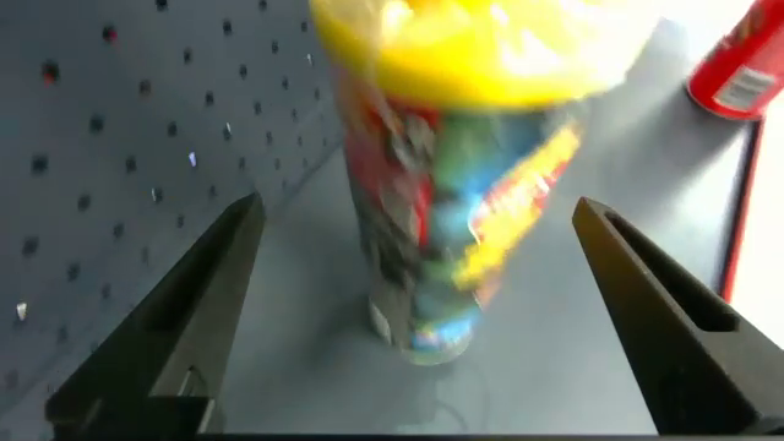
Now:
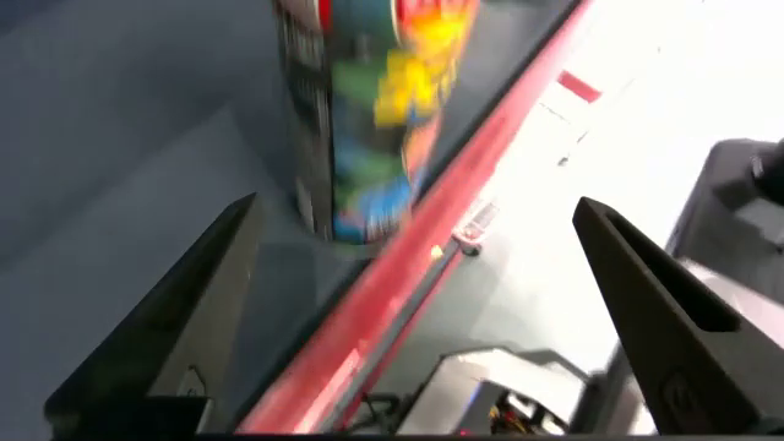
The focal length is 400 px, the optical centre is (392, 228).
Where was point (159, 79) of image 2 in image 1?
[350, 350]
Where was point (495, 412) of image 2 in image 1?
out of view
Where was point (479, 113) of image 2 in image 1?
hidden
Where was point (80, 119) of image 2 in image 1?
[283, 421]
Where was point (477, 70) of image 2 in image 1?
hidden
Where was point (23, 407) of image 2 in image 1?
out of view
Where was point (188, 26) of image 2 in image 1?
[361, 273]
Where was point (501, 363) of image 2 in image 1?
out of view
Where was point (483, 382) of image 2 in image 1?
out of view
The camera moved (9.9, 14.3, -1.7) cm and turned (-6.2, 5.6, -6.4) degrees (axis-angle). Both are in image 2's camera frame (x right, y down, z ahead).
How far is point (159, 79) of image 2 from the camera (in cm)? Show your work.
Same point in image 1: (350, 350)
Lens distortion: small
With the camera's turn undone = (350, 350) rotated by (6.2, -5.6, 6.4) degrees = (301, 298)
Parallax in y = 298 - 79 = 219 px
Pixels from centre = 298 - 228 = 70 px
Depth = (focal length × move down - pixels from centre × move ahead) / parallax = (400 × 14.3 - 70 × (-1.7)) / 219 = (5720 - (-119)) / 219 = 5839 / 219 = 26.7 cm
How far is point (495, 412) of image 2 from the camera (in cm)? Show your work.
Same point in image 1: out of view, so can't triangulate
Depth by eye ≈ 96.9 cm
